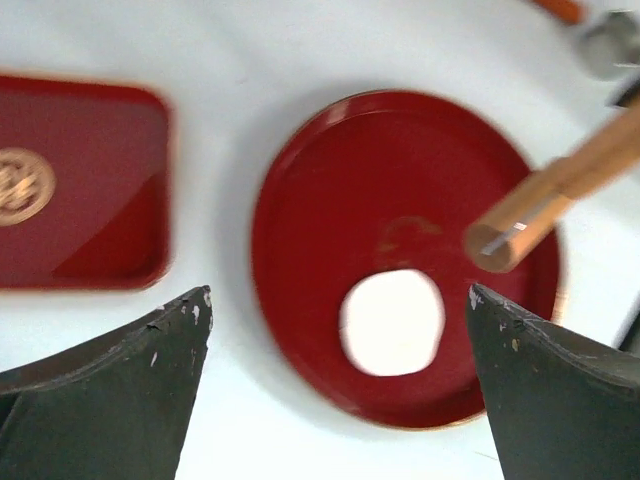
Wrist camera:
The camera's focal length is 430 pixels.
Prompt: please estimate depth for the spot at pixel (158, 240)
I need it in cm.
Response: 34.9 cm

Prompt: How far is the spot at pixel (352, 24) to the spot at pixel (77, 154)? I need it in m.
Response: 0.277 m

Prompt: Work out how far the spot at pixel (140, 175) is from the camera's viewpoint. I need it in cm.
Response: 35.4 cm

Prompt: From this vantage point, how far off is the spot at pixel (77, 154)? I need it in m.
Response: 0.346 m

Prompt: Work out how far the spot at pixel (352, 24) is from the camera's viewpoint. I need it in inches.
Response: 16.6 in

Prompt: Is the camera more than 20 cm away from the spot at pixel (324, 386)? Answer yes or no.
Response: Yes

